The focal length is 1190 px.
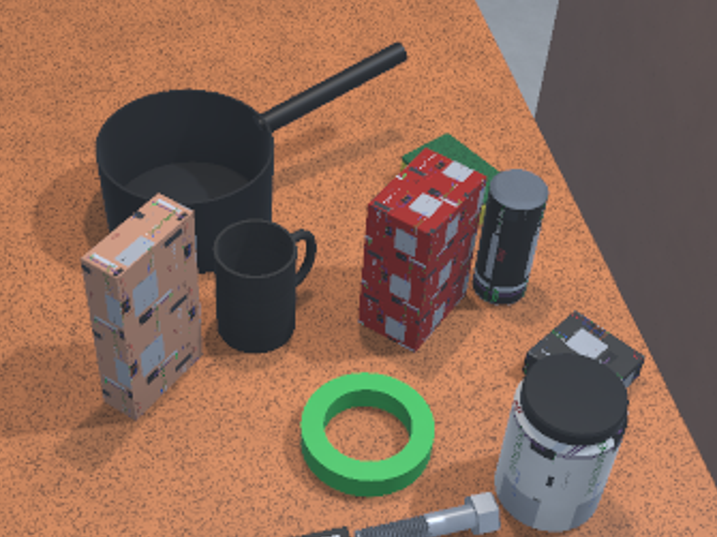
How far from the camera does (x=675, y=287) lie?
168.3cm

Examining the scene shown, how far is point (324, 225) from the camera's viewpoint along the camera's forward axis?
1.207 m

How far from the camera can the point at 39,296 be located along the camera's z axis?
3.670ft

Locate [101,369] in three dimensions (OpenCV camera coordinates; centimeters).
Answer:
(-21.7, 8.5, 100.0)

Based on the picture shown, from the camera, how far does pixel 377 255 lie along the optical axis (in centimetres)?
104.2

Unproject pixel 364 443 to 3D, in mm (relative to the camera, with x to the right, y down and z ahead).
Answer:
(6, 152, 1020)

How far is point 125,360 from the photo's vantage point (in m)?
0.967

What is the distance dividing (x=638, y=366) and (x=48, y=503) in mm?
528

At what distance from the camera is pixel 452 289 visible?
3.630 ft

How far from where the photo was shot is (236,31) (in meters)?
1.434

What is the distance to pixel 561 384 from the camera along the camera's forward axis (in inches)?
35.72

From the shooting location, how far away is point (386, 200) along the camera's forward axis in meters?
1.013

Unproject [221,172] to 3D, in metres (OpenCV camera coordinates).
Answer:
(-0.144, -0.101, 1.249)
